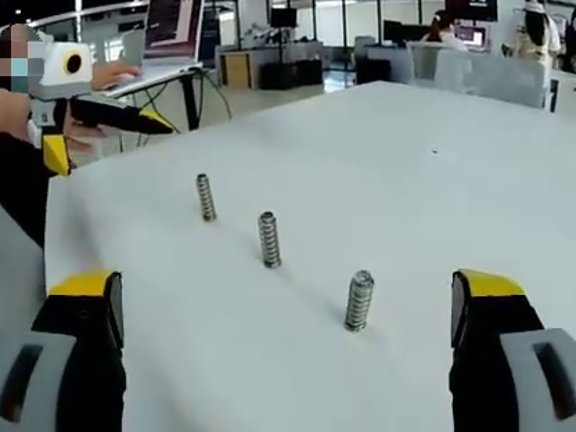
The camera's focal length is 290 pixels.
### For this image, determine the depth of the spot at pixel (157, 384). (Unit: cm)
Looks like 17.5 cm.

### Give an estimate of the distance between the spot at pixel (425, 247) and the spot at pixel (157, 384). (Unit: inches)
Roughly 11.3 in in a straight line.

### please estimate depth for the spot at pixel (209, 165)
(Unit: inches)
It's about 21.2 in away.

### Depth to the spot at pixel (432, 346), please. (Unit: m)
0.194 m.

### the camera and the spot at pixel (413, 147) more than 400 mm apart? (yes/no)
Yes.

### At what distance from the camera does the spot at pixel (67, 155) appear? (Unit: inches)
The camera is 8.0 in from the spot at pixel (67, 155).

